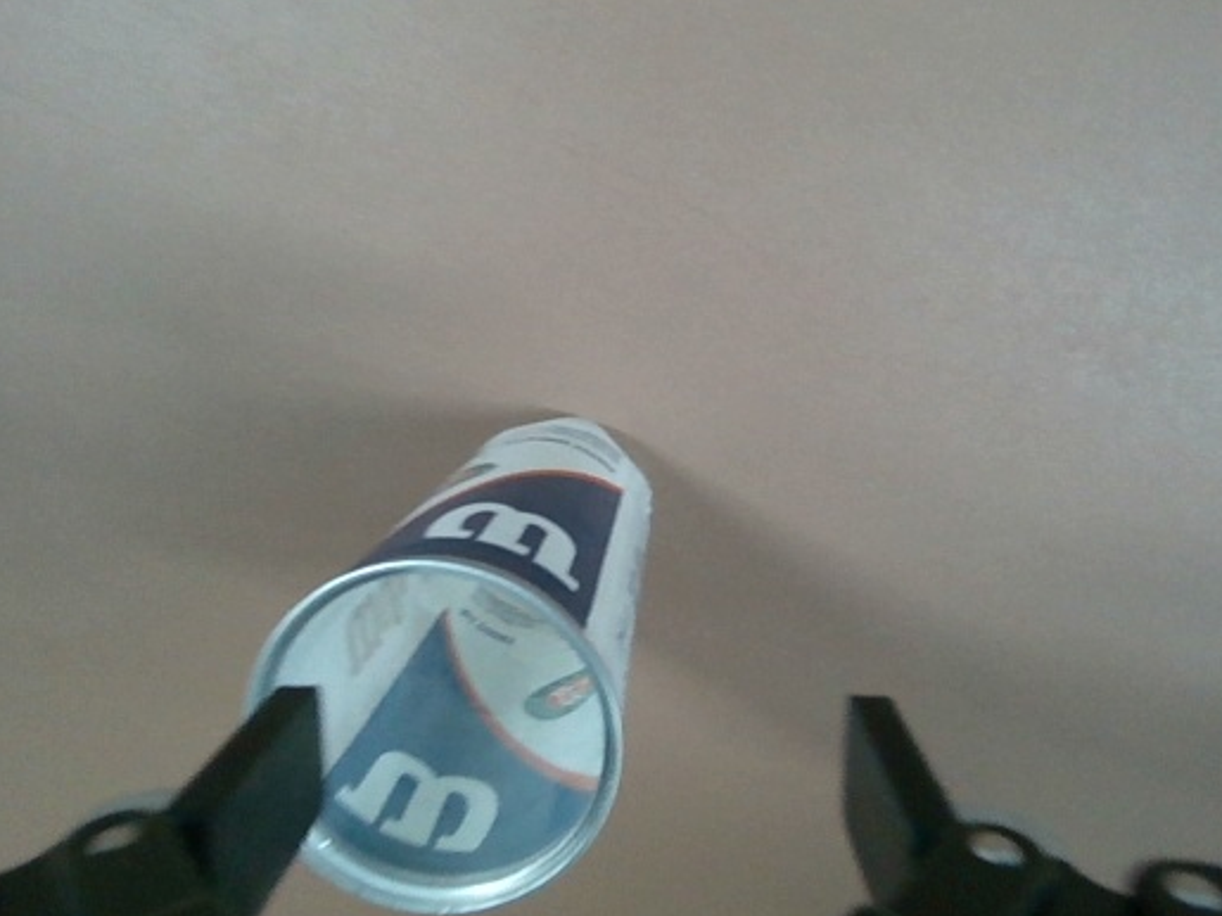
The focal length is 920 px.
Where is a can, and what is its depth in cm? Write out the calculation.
Position in the image: (532, 587)
Opposite edges: (375, 551), (603, 818)
Size in the image = √((603 − 375)² + (818 − 551)²) = 351 px
Actual size ≈ 7.7 cm
Distance from the camera = focal length × actual size ÷ size in the image = 920 × 7.7 ÷ 351 = 20.2 cm
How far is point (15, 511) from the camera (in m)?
0.400
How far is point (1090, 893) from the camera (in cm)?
10.8
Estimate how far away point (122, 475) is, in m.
0.395
